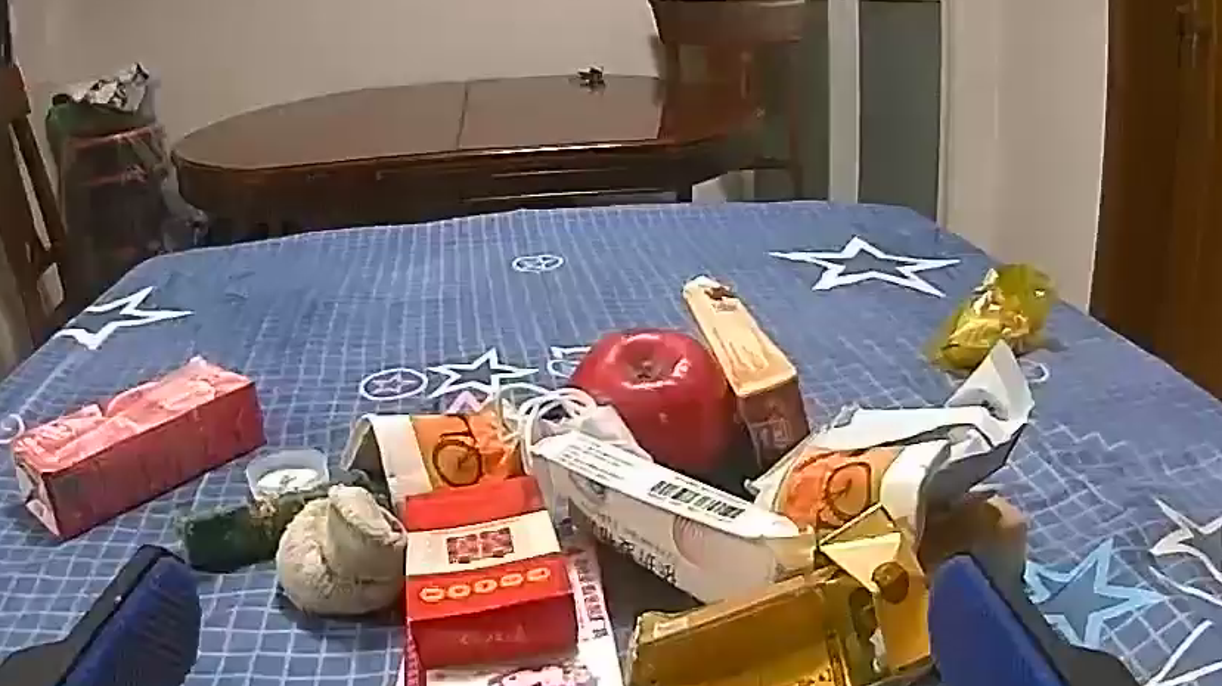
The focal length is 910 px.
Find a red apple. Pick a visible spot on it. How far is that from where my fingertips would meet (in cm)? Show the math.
Where the fingertips would meet: pixel (561, 529), depth ≈ 13.1 cm
Red apple: pixel (664, 384), depth ≈ 38.5 cm
Ahead = object depth − fingertip depth = 38.5 − 13.1 = 25.4 cm
Right of the fingertips ≈ 4.4 cm
Down from the fingertips ≈ 0.4 cm
Straight-line distance = √(ahead² + right² + down²) = √(25.4² + 4.4² + 0.4²) = 25.8 cm
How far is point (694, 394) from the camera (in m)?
0.385
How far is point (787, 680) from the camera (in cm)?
24.6
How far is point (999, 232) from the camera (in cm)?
249.2
